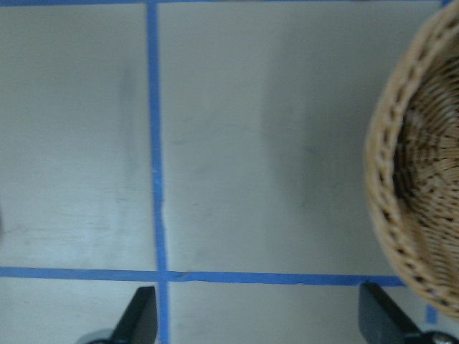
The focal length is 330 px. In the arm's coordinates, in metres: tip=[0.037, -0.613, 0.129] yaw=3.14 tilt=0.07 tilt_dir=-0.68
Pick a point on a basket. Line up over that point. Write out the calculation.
Basket: at (412, 150)
Going straight down, the gripper lands at: (254, 232)
Gap right in the image ≈ 0.125 m
Gap up in the image ≈ 0.068 m
Image right, in the arm's axes = (cos(yaw), sin(yaw)) = (cos(3.14), sin(3.14)) = (-1.000, 0.002)
Image up, in the arm's axes = (-sin(yaw), cos(yaw)) = (-0.002, -1.000)
Move = gap right * image right + gap up * image up = 0.125 * (-1.000, 0.002) + 0.068 * (-0.002, -1.000) = (-0.125, -0.068) m
New position = tip + move = (0.037, -0.613) + (-0.125, -0.068) = (-0.088, -0.681) m
Length of the move = sqrt((-0.125)^2 + (-0.068)^2) = 0.142 m
Already lined up (within 0.02 m)? 0.142 >= 0.02, so no
